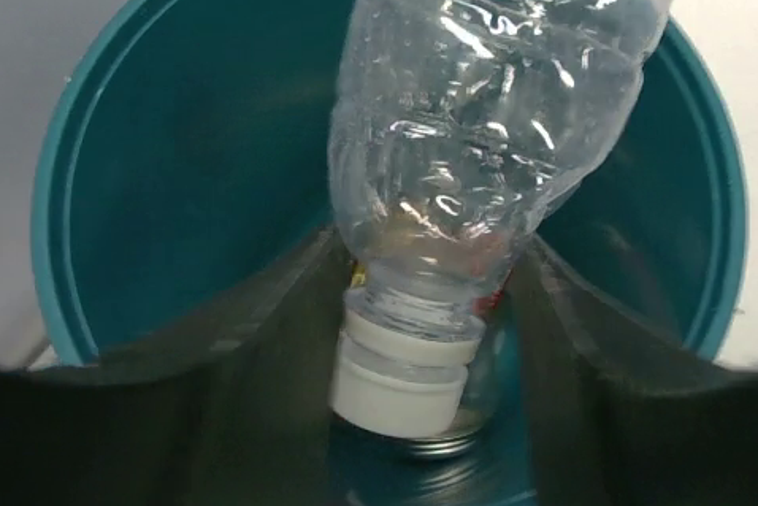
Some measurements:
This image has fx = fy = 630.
- sideways move to the teal bin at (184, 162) (centimeters; count left as positive): 13
- the teal bin depth value (centimeters): 30
